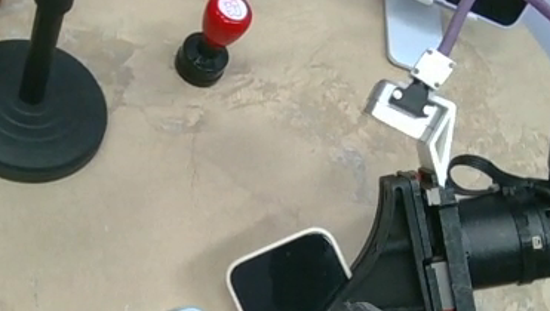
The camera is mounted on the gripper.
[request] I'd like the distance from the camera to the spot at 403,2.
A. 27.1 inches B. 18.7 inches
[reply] A
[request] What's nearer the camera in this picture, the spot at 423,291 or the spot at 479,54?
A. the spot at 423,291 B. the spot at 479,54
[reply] A
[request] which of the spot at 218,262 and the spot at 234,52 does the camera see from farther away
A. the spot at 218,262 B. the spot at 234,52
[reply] B
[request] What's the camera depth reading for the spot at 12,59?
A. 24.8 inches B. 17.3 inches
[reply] B
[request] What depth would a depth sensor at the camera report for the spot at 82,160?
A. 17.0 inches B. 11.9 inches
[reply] A
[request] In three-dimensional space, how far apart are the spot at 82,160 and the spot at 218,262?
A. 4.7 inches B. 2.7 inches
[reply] A
